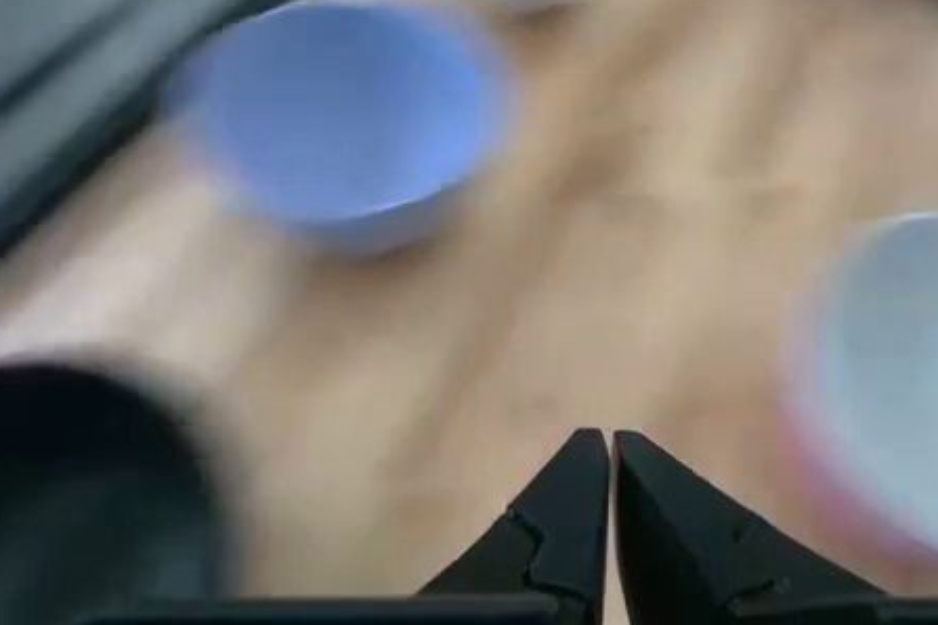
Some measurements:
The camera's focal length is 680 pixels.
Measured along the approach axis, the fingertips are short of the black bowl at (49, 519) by 144 millimetres.
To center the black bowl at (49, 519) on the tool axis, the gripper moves 221 millimetres left and 113 millimetres down.
